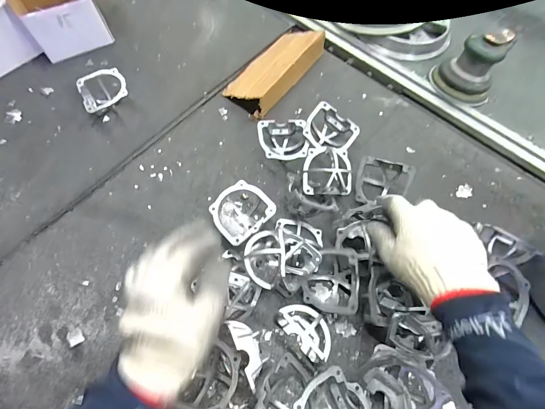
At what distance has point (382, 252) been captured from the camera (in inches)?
15.21

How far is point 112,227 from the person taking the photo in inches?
19.62

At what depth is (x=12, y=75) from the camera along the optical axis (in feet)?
2.028

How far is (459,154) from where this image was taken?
21.96 inches

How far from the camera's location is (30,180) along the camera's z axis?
0.529 m

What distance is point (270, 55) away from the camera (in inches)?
24.52

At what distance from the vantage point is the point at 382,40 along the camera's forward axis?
638mm

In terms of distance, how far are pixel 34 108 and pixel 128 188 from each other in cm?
25.9

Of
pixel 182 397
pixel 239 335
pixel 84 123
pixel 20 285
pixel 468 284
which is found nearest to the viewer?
pixel 468 284

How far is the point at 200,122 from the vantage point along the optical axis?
23.07 inches

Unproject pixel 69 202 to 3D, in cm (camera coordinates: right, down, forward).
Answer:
(-33.3, -0.4, 51.5)

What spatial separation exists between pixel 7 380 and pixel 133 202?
28.3 centimetres

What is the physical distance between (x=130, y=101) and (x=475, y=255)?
1.997 ft

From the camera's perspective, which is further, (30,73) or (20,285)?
(30,73)

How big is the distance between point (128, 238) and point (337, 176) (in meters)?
0.340

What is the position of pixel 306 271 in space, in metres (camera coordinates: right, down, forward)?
(0.046, 0.089, 0.420)

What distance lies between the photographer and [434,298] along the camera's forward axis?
0.312m

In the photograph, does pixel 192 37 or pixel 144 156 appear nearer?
pixel 144 156

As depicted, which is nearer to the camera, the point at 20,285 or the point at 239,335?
the point at 239,335

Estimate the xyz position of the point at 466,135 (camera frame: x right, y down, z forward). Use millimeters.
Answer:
(357, -126, 579)

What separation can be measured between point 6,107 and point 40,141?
0.110m

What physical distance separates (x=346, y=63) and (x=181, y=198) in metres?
0.437

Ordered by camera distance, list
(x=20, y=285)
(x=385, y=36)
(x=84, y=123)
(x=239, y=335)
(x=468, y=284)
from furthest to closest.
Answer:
1. (x=385, y=36)
2. (x=84, y=123)
3. (x=20, y=285)
4. (x=239, y=335)
5. (x=468, y=284)
